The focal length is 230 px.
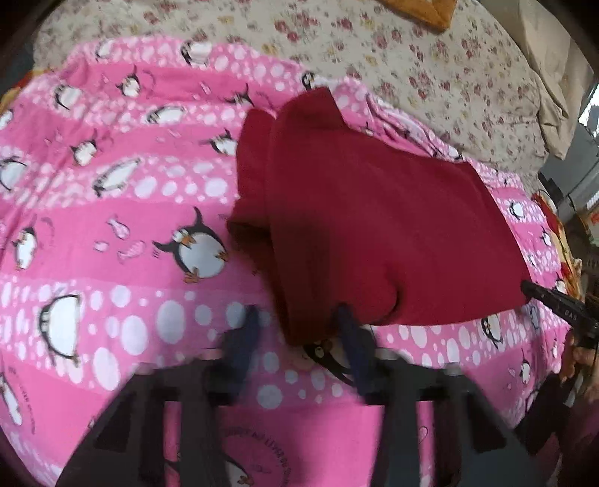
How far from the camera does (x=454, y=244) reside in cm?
18.7

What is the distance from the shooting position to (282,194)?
0.502 ft

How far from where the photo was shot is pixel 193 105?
253mm

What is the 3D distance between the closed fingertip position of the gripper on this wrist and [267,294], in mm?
22

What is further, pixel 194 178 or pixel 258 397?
pixel 194 178

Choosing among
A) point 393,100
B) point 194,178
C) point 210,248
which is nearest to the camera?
point 210,248

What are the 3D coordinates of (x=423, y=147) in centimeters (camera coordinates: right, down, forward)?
(22.8, -19.2, 35.1)

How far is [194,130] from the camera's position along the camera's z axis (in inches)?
8.80

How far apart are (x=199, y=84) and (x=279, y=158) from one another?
225 mm

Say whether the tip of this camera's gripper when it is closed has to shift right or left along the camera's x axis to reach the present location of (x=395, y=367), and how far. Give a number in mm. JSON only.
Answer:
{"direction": "right", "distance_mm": 34}

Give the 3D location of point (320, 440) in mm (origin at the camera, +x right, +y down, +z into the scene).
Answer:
(11, 107, 98)

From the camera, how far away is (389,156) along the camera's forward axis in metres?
0.238

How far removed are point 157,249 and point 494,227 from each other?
39.7cm

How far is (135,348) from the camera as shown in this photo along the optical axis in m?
0.094

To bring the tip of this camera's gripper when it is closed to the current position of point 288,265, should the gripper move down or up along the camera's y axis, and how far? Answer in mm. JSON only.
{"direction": "up", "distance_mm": 27}

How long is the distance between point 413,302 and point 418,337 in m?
0.032

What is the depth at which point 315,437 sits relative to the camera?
0.098 m

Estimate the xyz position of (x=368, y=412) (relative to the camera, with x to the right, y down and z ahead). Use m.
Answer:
(0.043, 0.100, 0.114)

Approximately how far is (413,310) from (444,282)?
42 millimetres

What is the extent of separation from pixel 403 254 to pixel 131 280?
0.608 ft

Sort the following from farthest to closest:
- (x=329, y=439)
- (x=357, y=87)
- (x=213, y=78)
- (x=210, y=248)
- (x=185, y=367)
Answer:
(x=357, y=87)
(x=213, y=78)
(x=210, y=248)
(x=329, y=439)
(x=185, y=367)

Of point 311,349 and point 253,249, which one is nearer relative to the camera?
point 311,349

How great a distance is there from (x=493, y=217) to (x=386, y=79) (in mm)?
289

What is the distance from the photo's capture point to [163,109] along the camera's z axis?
0.768 feet

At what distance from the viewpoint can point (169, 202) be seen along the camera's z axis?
15.3 cm

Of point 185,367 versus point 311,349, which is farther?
point 311,349

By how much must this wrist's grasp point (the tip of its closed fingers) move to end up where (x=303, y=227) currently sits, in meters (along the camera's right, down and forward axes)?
(0.002, -0.050, 0.014)
